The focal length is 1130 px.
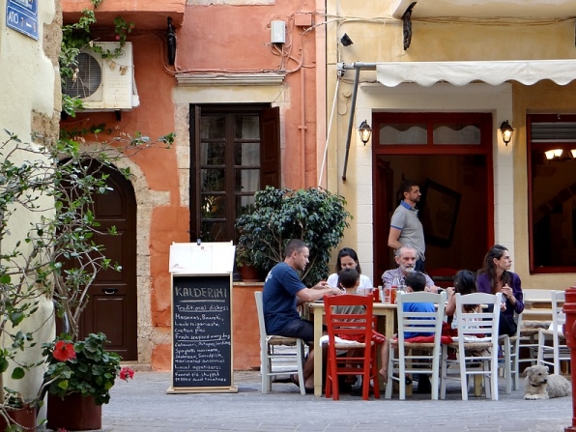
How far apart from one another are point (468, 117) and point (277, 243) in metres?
3.02

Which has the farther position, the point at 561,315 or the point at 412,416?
the point at 561,315

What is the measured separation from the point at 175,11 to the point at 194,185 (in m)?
2.21

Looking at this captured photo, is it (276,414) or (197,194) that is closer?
(276,414)

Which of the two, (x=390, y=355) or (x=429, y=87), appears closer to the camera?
(x=390, y=355)

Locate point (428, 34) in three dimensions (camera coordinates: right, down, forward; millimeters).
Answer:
(1717, -2219, 13858)

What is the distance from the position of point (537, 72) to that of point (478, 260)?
3.37 m

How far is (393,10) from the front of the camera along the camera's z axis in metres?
13.8

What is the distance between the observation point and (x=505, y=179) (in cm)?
1398

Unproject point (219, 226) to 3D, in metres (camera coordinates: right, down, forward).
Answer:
(-0.85, 0.13, 14.16)

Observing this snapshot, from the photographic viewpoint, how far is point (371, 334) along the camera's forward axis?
1040cm

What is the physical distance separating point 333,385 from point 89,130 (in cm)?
521

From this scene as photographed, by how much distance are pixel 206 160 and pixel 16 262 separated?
22.4ft

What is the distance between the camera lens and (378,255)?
14.4 meters

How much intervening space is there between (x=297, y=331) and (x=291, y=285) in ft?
1.48

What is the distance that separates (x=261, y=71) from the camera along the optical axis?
13976mm

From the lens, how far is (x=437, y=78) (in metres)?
12.0

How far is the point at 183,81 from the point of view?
13929 mm

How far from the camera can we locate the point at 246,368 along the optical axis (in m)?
13.6

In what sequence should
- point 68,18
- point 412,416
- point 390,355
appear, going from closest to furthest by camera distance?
point 412,416
point 390,355
point 68,18

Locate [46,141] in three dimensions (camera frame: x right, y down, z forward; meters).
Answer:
(-1.70, -0.52, 7.98)

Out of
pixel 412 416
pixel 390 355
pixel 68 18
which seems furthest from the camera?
pixel 68 18

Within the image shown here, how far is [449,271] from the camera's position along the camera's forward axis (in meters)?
14.6
